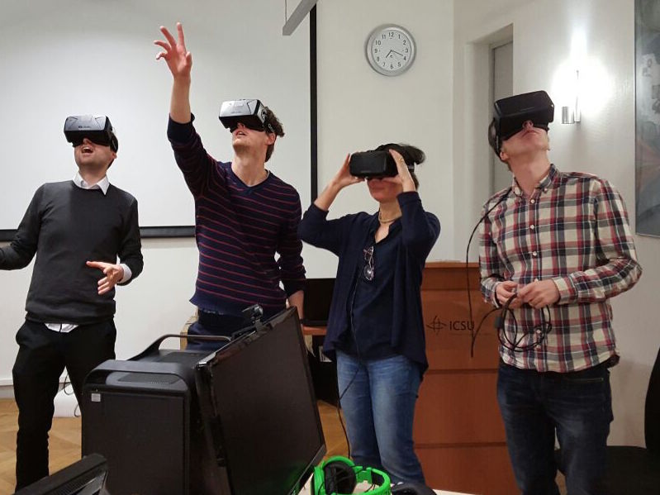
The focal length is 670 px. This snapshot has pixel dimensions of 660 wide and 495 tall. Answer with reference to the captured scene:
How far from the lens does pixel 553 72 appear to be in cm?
360

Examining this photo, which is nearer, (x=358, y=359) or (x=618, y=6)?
(x=358, y=359)

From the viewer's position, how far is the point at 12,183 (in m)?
4.43

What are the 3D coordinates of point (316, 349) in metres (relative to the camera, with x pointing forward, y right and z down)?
(4.41, -0.09, 0.67)

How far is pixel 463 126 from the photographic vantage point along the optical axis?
4.80 metres

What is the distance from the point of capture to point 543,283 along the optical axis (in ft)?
6.09

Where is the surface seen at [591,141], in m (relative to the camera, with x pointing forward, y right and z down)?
(3.25, 1.26, -0.51)

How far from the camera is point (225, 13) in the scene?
4633mm

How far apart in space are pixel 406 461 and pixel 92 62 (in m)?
3.61

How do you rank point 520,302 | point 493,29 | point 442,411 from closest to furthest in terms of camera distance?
point 520,302, point 442,411, point 493,29

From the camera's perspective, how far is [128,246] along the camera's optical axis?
274 cm

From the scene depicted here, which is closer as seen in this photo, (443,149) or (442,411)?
(442,411)

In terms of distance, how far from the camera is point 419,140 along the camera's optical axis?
495 centimetres

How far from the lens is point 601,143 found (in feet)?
10.4

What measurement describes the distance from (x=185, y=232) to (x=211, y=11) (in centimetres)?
155

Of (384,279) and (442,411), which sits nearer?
(384,279)

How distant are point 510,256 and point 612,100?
1445mm

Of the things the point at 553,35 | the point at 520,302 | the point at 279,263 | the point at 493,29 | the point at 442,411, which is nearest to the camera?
the point at 520,302

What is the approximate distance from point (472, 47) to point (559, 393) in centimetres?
334

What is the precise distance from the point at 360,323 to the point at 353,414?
0.29 metres

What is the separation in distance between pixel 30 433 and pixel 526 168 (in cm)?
208

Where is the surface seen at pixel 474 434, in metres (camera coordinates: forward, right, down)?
(2.77, 0.59, 0.77)

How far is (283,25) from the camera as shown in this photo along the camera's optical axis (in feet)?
15.4
